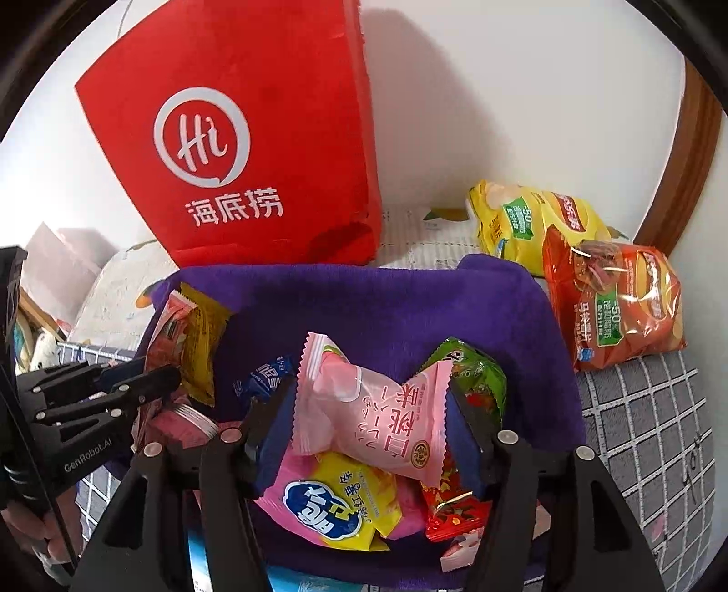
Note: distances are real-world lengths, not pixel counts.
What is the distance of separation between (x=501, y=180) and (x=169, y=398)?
386mm

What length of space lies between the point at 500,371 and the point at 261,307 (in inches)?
7.54

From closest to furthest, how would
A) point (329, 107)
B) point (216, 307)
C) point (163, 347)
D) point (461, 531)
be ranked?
point (461, 531) → point (329, 107) → point (163, 347) → point (216, 307)

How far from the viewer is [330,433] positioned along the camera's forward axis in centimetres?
11.1

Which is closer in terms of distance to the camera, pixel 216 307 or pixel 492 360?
pixel 492 360

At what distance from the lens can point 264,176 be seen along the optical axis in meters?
0.170

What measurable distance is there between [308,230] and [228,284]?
89 mm

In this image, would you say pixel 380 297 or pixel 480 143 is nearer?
pixel 380 297

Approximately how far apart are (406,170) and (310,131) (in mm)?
170

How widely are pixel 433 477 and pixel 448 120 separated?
306 mm

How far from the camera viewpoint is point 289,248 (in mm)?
228

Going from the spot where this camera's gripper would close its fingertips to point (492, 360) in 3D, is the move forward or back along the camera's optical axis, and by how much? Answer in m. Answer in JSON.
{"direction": "forward", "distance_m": 0.019}

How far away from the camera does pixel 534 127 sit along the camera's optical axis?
22.5cm

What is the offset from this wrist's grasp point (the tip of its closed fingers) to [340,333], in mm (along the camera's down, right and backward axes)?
(-18, -24, -85)

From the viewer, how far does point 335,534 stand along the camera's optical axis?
9.6 centimetres

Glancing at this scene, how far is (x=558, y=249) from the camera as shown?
7.34 inches

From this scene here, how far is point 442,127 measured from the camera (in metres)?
0.244

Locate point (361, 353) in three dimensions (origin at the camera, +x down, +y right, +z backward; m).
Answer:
(0.032, -0.006, -0.205)

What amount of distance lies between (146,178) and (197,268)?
0.339 feet

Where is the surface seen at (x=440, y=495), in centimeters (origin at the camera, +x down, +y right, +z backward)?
(9.0, 3.4, -11.1)

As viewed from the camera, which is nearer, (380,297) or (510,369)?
(510,369)

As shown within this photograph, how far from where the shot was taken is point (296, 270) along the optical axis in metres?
0.219

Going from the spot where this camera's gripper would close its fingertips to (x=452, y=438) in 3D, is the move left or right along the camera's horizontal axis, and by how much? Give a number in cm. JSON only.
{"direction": "right", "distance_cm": 2.8}

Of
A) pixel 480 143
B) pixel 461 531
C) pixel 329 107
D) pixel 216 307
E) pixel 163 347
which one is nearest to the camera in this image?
pixel 461 531

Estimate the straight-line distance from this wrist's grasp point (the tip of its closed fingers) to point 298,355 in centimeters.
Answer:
9.7

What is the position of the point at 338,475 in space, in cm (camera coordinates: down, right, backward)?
(7.0, -1.3, -10.3)

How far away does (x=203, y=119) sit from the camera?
4.98 inches
